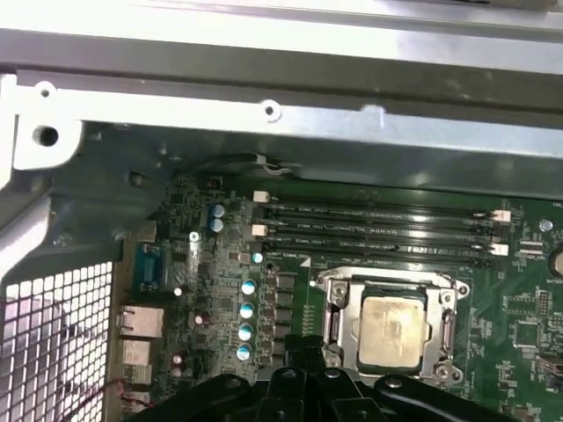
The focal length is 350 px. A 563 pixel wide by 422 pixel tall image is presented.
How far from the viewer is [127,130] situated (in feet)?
0.40

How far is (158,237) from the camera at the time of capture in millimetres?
224

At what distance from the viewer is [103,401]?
18.8 centimetres

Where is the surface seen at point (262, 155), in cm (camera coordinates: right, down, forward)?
(-0.8, -2.9, 17.2)

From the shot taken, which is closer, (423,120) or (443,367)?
(423,120)

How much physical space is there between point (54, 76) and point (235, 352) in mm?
191

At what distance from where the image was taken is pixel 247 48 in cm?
7.6

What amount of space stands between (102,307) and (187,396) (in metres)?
0.10

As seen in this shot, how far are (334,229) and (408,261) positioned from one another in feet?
0.17

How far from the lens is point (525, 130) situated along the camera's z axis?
77mm

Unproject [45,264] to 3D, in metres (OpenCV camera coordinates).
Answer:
(-0.089, 0.019, 0.131)

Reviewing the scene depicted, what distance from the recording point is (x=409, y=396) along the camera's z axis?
0.328ft

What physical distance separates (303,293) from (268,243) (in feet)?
0.13

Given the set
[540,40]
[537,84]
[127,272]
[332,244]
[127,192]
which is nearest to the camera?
[537,84]

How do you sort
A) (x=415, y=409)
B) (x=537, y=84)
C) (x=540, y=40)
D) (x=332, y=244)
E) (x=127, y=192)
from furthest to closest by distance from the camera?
(x=540, y=40) → (x=332, y=244) → (x=127, y=192) → (x=415, y=409) → (x=537, y=84)

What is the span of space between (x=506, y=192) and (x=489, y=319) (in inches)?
3.26

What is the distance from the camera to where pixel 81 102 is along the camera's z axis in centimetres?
7.7

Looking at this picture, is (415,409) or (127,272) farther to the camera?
(127,272)

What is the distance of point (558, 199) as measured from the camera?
0.736 feet

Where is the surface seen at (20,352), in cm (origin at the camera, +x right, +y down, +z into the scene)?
(-9.2, 4.9, 12.3)

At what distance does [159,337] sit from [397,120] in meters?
0.19

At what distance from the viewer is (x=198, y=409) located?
0.307 feet

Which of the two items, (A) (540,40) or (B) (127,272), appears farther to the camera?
(A) (540,40)
